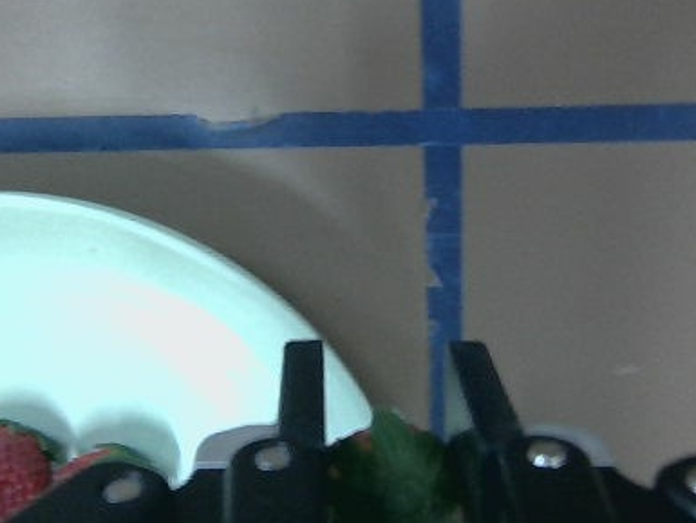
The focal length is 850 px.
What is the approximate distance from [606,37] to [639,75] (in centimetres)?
1.2

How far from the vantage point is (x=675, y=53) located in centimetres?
19.9

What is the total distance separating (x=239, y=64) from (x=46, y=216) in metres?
0.062

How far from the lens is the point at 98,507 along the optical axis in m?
0.104

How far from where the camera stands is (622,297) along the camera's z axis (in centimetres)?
22.9

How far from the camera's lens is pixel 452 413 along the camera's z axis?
5.83 inches

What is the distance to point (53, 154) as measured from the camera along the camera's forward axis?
8.75 inches

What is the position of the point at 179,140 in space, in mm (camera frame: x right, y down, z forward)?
(-44, -32, 218)

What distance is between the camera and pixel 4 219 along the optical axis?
212mm

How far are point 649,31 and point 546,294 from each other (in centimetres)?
7.3

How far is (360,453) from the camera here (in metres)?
0.138

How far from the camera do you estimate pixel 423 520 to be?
131mm

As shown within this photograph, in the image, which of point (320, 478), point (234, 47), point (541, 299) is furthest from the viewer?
point (541, 299)

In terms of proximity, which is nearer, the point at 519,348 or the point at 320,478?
the point at 320,478

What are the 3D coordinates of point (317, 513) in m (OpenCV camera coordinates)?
(-0.004, 0.029, 0.099)

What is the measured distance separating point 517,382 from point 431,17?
107 mm

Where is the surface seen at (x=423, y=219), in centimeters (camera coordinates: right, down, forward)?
(2.0, -1.1, 22.3)

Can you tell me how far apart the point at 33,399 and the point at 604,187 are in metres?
0.173

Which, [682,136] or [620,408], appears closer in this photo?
[682,136]

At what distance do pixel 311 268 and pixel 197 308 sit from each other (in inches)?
1.28

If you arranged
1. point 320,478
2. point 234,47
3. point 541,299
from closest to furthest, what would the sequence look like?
1. point 320,478
2. point 234,47
3. point 541,299

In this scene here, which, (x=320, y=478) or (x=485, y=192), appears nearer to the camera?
(x=320, y=478)

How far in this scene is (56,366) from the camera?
0.806 ft
